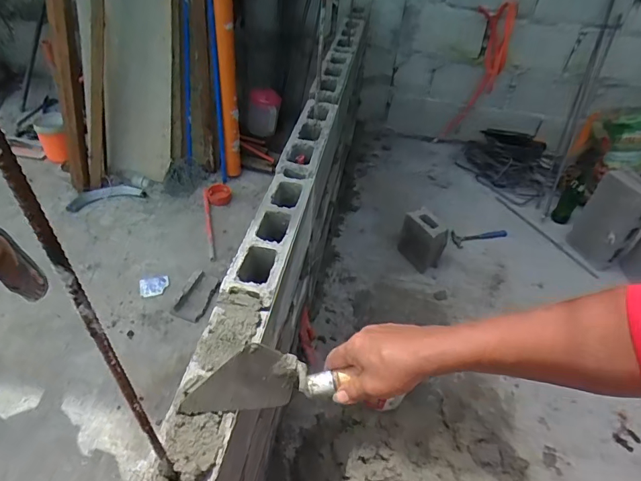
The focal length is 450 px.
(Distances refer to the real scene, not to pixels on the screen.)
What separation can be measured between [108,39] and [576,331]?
2.145 meters

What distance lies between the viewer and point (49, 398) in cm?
137.2

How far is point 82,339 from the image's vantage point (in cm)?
150.1

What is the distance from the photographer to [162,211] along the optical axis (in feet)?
6.771

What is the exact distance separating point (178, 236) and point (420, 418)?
4.084 feet

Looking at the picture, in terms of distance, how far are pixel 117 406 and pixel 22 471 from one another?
266mm

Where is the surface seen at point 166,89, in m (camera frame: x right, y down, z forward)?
(-0.731, -0.721, 2.119)

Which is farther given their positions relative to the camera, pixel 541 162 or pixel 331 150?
pixel 541 162

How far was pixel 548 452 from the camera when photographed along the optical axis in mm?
1339

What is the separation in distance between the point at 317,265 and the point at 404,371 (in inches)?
40.20

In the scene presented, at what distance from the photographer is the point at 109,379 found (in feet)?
4.644

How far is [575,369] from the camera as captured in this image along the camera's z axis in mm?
399

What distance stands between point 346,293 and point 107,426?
934 mm

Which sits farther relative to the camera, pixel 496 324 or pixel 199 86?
pixel 199 86

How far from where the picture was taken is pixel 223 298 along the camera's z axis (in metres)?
0.779

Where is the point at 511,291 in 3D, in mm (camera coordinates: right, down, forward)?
(790, 210, 1839)

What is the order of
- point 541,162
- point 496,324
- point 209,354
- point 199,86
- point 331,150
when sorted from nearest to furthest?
point 496,324 < point 209,354 < point 331,150 < point 199,86 < point 541,162

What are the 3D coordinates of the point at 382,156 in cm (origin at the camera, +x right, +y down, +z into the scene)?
(35.8, -48.5, 256.3)

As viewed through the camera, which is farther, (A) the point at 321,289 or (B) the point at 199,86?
(B) the point at 199,86

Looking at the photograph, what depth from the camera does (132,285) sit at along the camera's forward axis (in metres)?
1.725

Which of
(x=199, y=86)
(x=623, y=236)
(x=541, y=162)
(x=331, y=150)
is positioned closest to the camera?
(x=331, y=150)

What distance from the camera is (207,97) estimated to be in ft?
7.018

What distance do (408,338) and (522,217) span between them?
1.885m
